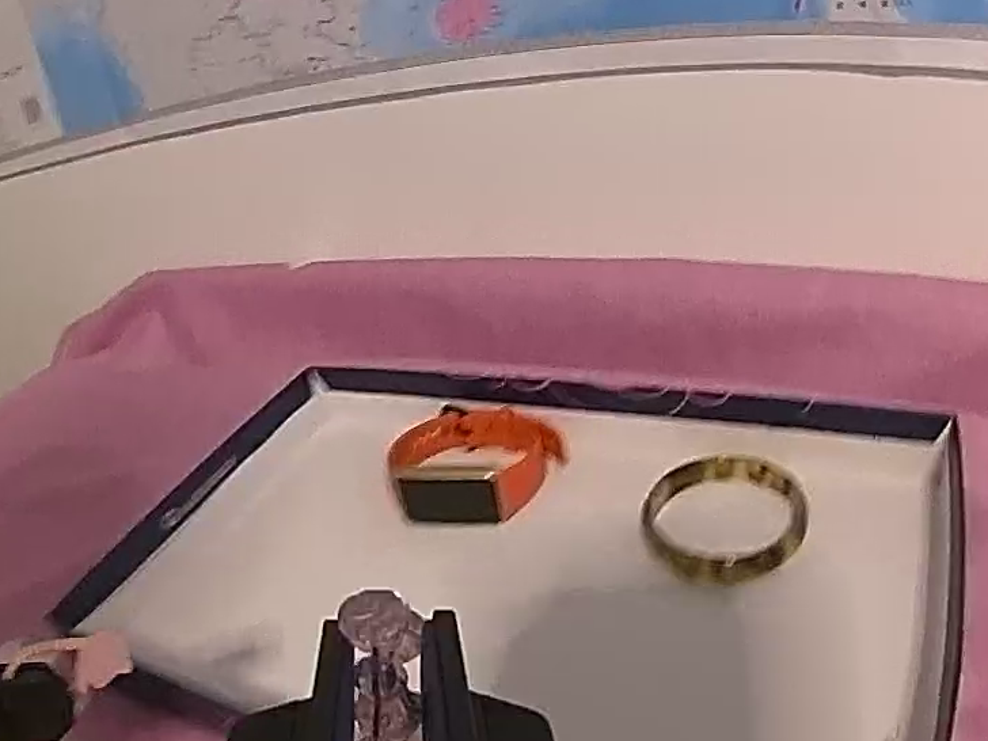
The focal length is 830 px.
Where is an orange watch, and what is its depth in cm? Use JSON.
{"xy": [432, 489], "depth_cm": 32.2}
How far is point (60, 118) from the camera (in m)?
0.572
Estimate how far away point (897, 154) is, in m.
0.294
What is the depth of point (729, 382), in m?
0.371
